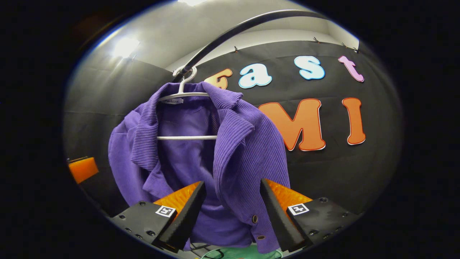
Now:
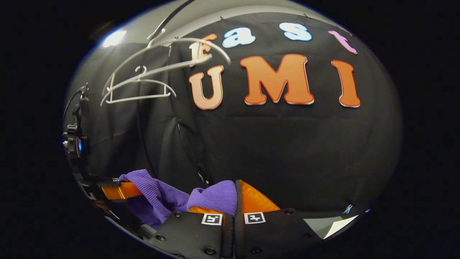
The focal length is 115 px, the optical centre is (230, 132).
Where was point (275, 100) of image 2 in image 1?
[290, 149]
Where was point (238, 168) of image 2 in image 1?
hidden
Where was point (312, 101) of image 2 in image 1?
[323, 147]
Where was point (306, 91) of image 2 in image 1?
[319, 137]
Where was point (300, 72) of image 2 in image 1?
[314, 118]
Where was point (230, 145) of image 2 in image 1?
hidden
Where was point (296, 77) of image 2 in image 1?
[310, 124]
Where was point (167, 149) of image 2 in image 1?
hidden
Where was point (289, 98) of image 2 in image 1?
[303, 146]
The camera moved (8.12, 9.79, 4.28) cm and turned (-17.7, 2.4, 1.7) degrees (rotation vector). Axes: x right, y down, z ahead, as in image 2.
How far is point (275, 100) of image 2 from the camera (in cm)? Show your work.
In image 1: (290, 149)
Lens distortion: too large to triangulate
Estimated depth ≈ 56.2 cm
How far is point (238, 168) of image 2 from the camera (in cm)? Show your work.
In image 1: hidden, so can't triangulate
Estimated depth ≈ 81.1 cm
